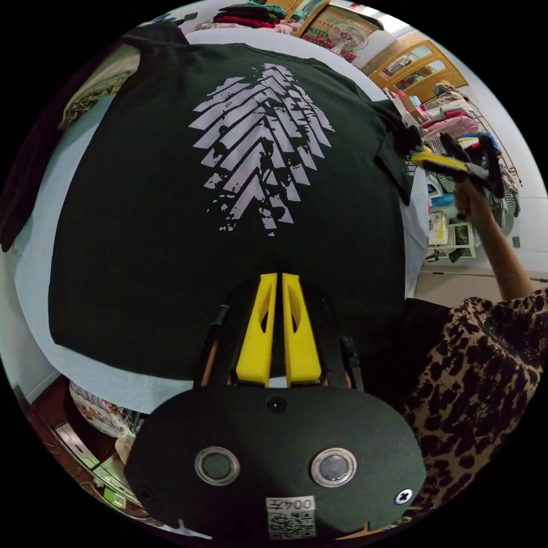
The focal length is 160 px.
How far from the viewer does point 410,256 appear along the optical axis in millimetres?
247

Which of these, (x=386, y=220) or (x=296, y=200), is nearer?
(x=296, y=200)

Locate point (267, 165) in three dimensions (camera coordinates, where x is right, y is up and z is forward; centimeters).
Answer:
(-0.9, 12.9, 15.8)

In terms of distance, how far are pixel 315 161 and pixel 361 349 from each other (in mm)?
278

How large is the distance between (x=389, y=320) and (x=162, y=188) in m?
0.362

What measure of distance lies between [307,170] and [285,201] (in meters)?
0.059

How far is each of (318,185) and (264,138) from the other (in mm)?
92

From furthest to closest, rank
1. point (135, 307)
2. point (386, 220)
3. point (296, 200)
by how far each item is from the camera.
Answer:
1. point (386, 220)
2. point (296, 200)
3. point (135, 307)

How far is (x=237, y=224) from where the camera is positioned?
0.153m

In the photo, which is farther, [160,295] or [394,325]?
[394,325]

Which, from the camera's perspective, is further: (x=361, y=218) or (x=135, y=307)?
(x=361, y=218)

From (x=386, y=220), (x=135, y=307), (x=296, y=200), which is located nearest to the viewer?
(x=135, y=307)

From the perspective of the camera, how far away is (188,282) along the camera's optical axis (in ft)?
0.467

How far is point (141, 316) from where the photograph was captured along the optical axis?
0.128 meters

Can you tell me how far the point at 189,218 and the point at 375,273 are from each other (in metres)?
0.246

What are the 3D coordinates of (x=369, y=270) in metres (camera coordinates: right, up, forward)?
(0.132, 0.011, 0.205)

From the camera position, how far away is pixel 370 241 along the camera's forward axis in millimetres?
205

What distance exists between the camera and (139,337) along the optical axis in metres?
0.127

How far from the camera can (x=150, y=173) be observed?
11.9cm

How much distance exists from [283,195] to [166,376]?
0.245 meters

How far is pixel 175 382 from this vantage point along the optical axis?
142mm

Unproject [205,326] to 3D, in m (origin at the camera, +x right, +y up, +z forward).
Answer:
(-0.070, -0.048, 0.150)

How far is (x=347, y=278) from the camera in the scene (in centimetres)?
19.4
